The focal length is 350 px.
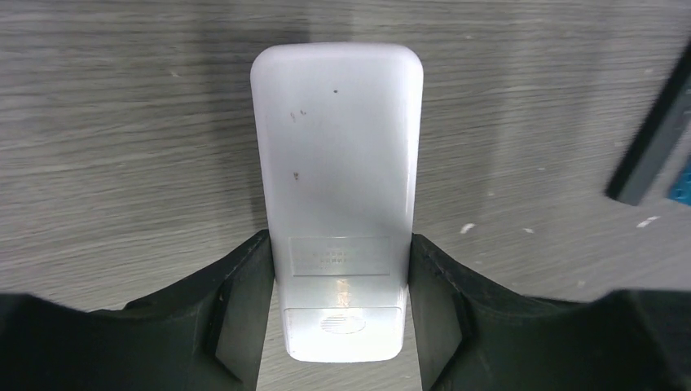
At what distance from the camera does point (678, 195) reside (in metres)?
0.324

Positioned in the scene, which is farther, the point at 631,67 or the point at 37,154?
the point at 631,67

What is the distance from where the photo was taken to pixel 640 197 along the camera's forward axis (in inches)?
11.41

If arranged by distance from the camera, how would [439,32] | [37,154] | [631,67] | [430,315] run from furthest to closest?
1. [631,67]
2. [439,32]
3. [37,154]
4. [430,315]

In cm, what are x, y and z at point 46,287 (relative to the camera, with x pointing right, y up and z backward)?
(-12.7, -3.9, -14.9)

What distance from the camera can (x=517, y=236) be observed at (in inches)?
10.38

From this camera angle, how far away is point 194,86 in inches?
5.51

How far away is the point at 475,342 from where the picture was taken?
0.067 metres

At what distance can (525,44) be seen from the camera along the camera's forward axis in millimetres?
195

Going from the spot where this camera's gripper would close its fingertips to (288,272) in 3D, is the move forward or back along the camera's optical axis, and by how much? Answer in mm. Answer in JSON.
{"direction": "back", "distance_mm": 18}

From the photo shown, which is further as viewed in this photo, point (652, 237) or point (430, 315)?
point (652, 237)

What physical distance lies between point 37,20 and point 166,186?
69mm

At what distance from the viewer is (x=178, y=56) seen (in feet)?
0.438

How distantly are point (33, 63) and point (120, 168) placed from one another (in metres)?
0.044

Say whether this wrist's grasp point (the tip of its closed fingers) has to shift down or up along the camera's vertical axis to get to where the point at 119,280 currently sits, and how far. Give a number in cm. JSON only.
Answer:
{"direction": "down", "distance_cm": 2.0}

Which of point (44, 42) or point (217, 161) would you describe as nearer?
point (44, 42)

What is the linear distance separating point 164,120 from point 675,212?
0.459 m

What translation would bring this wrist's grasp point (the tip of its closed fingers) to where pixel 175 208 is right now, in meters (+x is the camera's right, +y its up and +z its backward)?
(-0.073, 0.013, -0.007)

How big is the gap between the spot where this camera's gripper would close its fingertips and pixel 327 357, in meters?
0.050

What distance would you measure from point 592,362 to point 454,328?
4.0cm

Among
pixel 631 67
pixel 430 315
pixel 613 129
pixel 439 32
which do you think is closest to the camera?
pixel 430 315

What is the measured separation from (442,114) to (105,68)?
155 mm

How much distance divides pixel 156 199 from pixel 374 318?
4.15 inches

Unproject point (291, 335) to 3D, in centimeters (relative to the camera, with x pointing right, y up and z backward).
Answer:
(-2.2, -5.7, -14.4)

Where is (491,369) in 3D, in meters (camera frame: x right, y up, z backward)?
(0.026, -0.031, -0.062)

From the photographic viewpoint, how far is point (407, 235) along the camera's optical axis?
5.03 inches

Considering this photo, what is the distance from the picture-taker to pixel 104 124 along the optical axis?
133mm
